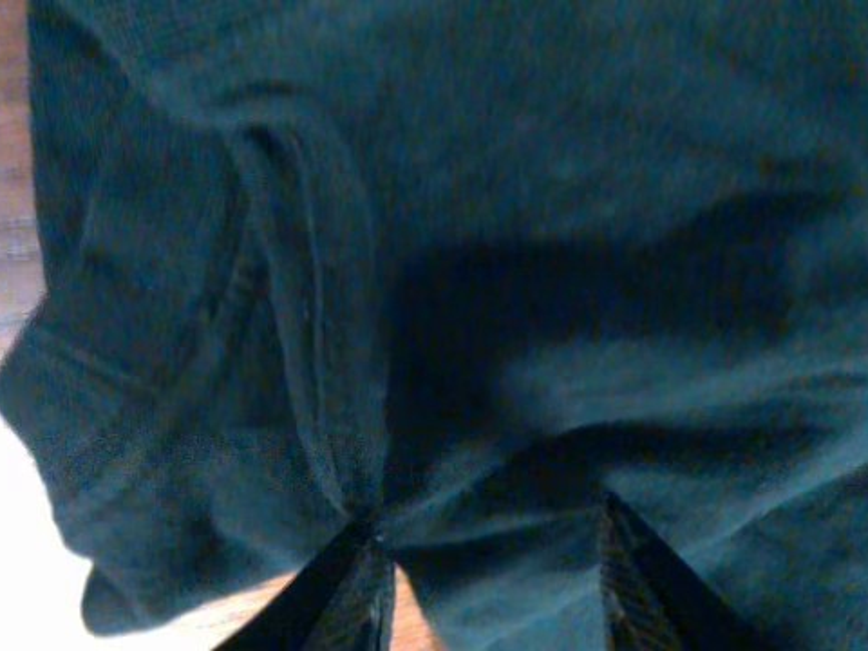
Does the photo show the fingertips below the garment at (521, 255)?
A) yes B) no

A

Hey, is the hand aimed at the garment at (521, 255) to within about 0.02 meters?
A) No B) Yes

A

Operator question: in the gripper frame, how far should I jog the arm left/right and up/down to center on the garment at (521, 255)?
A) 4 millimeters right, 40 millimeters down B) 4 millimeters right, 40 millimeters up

B

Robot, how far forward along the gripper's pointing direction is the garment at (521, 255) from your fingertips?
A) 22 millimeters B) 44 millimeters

A

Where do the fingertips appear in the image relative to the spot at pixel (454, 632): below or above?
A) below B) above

B

